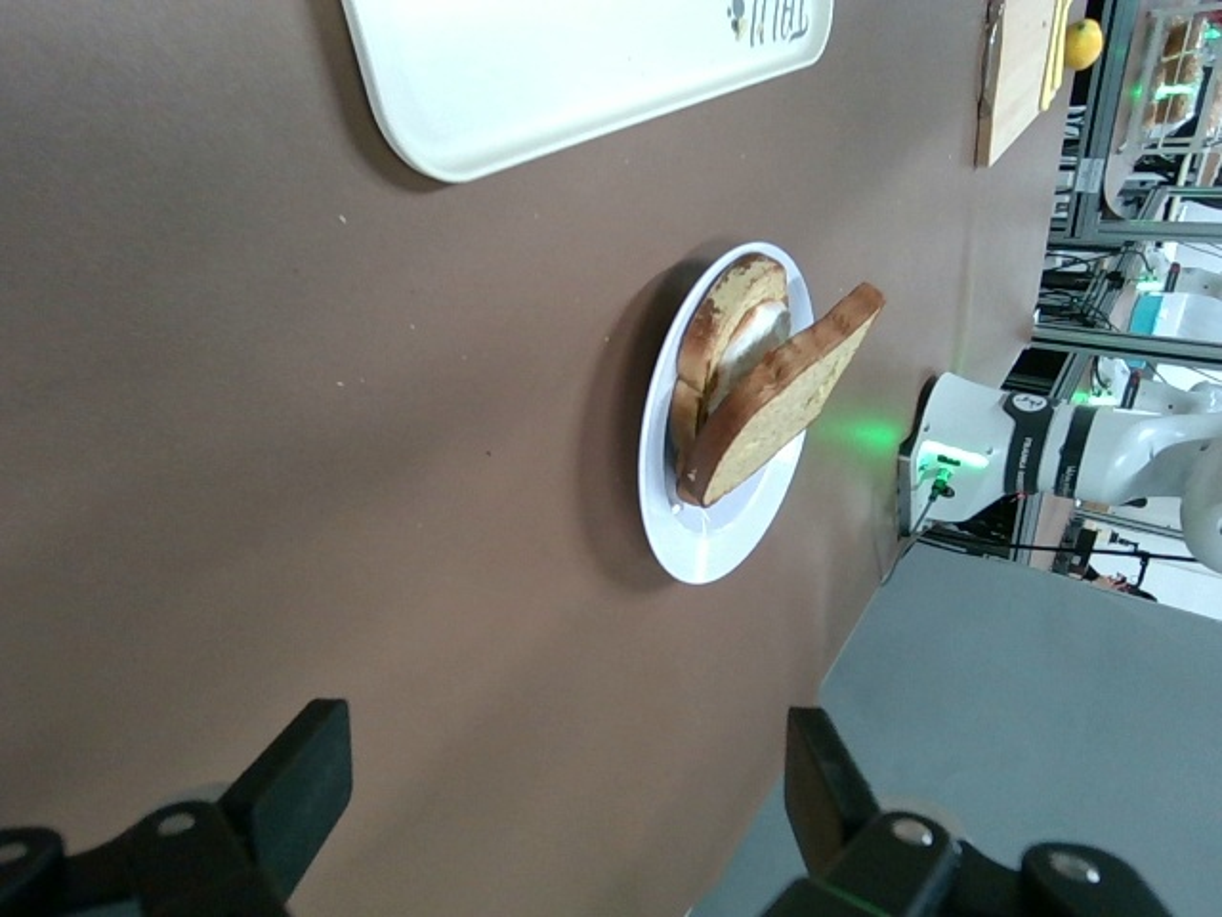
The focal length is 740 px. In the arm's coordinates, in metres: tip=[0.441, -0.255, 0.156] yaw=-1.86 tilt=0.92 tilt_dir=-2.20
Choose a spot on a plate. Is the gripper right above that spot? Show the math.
Plate: at (703, 545)
Spot straight below the gripper: (229, 549)
Error right in the picture ≈ 0.282 m
Error up in the picture ≈ -0.105 m
Picture right, in the arm's axes = (cos(yaw), sin(yaw)) = (cos(-1.86), sin(-1.86)) = (-0.285, -0.958)
Picture up, in the arm's axes = (-sin(yaw), cos(yaw)) = (0.958, -0.285)
Move = error right * picture right + error up * picture up = 0.282 * (-0.285, -0.958) + (-0.105) * (0.958, -0.285) = (-0.181, -0.240) m
Target = tip + move = (0.441, -0.255) + (-0.181, -0.240) = (0.260, -0.495) m
Length of the move = sqrt((-0.181)^2 + (-0.240)^2) = 0.301 m
Lined up (within 0.02 m)? 0.301 >= 0.02, so no
